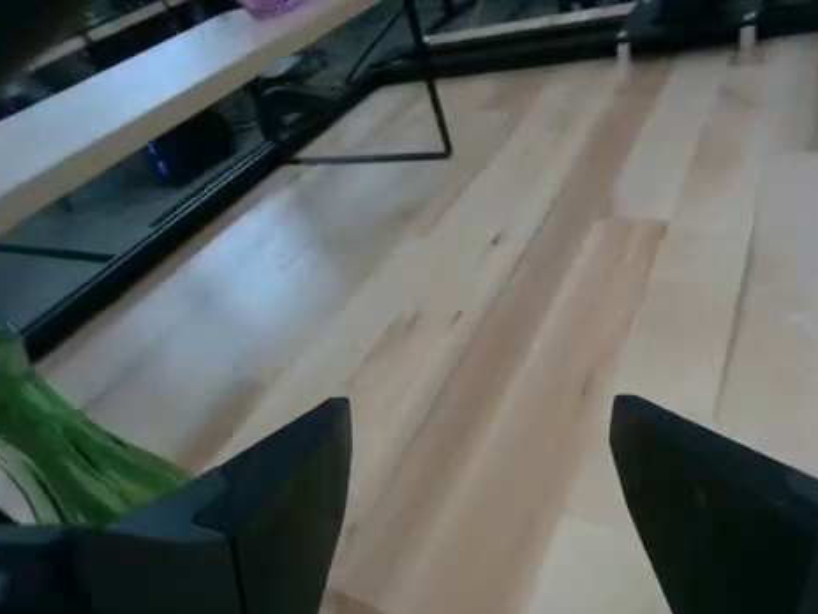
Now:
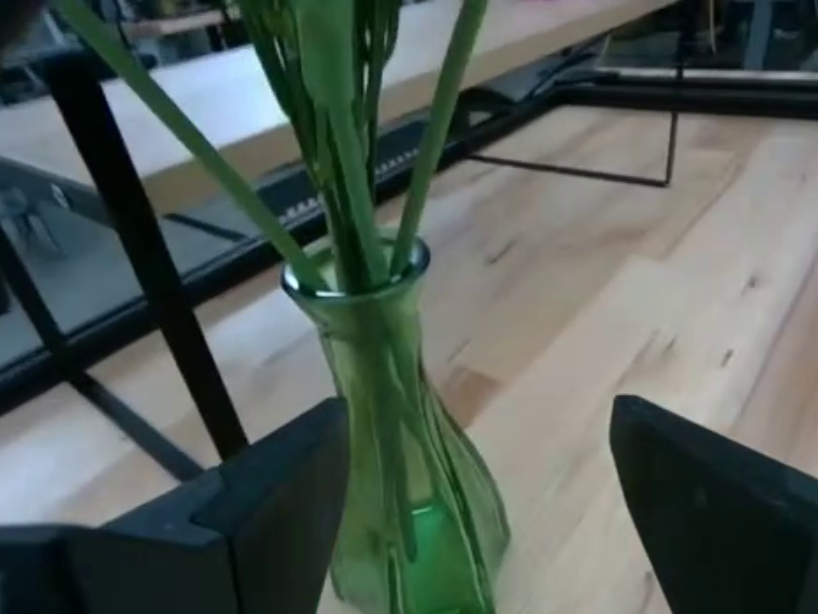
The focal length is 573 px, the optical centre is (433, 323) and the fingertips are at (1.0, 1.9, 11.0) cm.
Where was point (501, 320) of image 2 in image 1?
[281, 325]
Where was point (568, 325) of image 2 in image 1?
[335, 317]
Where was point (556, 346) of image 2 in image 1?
[321, 340]
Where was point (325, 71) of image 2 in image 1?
out of view
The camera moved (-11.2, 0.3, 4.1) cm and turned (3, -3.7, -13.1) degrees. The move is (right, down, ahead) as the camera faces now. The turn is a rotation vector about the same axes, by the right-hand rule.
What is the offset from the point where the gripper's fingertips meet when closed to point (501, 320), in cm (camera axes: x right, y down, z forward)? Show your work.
Same point in image 1: (281, 325)
Lens distortion: small
Without the rotation = (281, 325) rotated by (-3, 3.7, 13.1) degrees = (320, 325)
Disparity in x = 320 - 501 = -181 px
Pixels from centre = 320 - 433 = -113 px
Depth = (focal length * move right - pixels from centre * move ahead) / disparity = (573 * (-11.2) - (-113) * 4.1) / (-181) = (-6417.6 - (-463.3)) / (-181) = -5954.3 / (-181) = 32.9 cm
Right of the camera = (x - centre x) * depth / focal length = (501 - 433) * 32.9 / 573 = 3.9 cm
Down from the camera = (y - centre y) * depth / focal length = (320 - 323) * 32.9 / 573 = -0.2 cm
From the fingertips = (right, down, depth) - fingertips = (3.9, -0.2, 32.9) - (1.0, 1.9, 11.0) = (2.9, -2.1, 21.9) cm
Between the fingers? no
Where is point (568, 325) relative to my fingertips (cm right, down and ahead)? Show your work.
Same point in image 1: (335, 317)
Lens distortion: small
Without the rotation = (335, 317) rotated by (-3, 3.7, 13.1) degrees = (373, 329)
Disparity in x = 373 - 568 = -195 px
Pixels from centre = 373 - 433 = -60 px
Depth = (focal length * move right - pixels from centre * move ahead) / disparity = (573 * (-11.2) - (-60) * 4.1) / (-195) = (-6417.6 - (-246)) / (-195) = -6171.6 / (-195) = 31.6 cm
Right of the camera = (x - centre x) * depth / focal length = (568 - 433) * 31.6 / 573 = 7.4 cm
Down from the camera = (y - centre y) * depth / focal length = (325 - 323) * 31.6 / 573 = 0.1 cm
From the fingertips = (right, down, depth) - fingertips = (7.4, 0.1, 31.6) - (1.0, 1.9, 11.0) = (6.4, -1.8, 20.6) cm
Between the fingers? no
